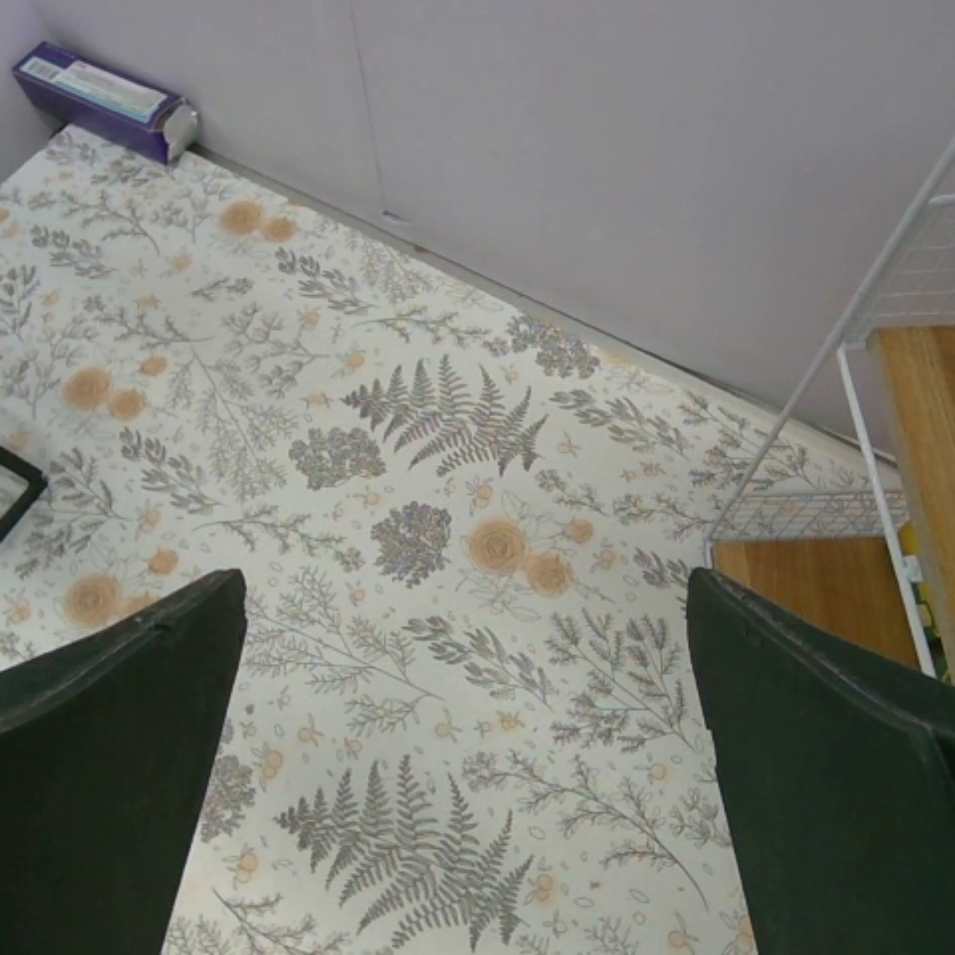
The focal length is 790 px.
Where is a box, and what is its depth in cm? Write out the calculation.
Location: (136, 114)
Opposite edges: (92, 130), (118, 72)
Size in the image = sqrt((118 - 92)^2 + (130 - 72)^2) = 64 px
Actual size: about 5.8 cm
Distance = focal length * actual size / size in the image = 790 * 5.8 / 64 = 71.6 cm
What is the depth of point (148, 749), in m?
0.10
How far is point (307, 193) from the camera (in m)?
0.68
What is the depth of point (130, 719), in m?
0.10
